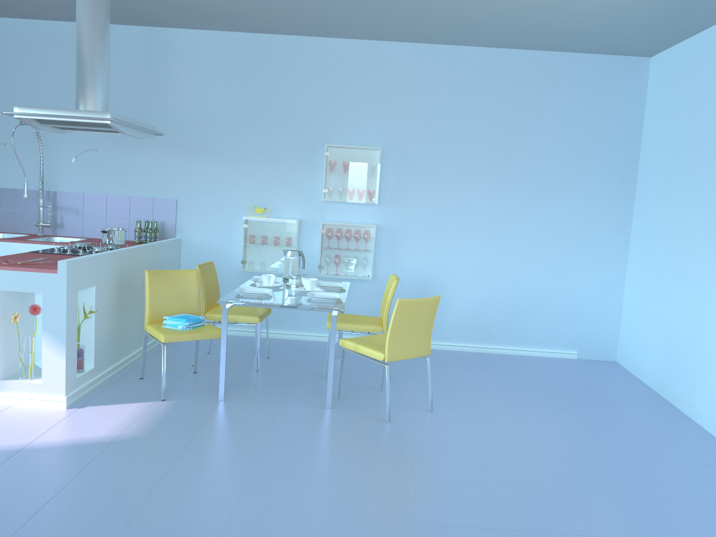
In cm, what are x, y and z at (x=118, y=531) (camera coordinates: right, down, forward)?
(-85, 93, 221)

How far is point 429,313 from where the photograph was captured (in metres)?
3.58

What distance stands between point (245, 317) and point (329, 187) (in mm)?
1352

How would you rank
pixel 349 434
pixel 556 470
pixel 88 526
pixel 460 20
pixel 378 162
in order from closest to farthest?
pixel 88 526, pixel 556 470, pixel 349 434, pixel 460 20, pixel 378 162

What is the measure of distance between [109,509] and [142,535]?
0.24 metres

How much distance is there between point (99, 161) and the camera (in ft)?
16.9

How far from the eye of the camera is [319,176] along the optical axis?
514 centimetres

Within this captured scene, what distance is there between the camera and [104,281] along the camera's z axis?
12.3 ft

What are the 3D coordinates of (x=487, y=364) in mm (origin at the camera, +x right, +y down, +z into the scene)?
(1012, 754, 4862)

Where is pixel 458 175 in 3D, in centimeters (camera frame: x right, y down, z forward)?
(83, -77, 511)

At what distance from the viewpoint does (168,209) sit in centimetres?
518

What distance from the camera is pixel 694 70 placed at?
420cm

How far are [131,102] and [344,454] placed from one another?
141 inches

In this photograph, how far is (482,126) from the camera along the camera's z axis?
16.6 ft

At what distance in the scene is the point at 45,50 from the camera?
200 inches

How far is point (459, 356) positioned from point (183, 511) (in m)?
3.10

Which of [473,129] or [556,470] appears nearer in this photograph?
[556,470]

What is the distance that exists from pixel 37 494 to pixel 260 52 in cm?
374

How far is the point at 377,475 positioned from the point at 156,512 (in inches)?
37.6

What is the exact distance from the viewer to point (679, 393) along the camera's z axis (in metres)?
4.06

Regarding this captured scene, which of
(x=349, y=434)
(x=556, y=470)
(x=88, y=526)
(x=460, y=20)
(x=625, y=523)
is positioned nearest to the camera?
(x=88, y=526)

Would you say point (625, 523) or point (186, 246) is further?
point (186, 246)

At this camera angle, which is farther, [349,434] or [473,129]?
[473,129]
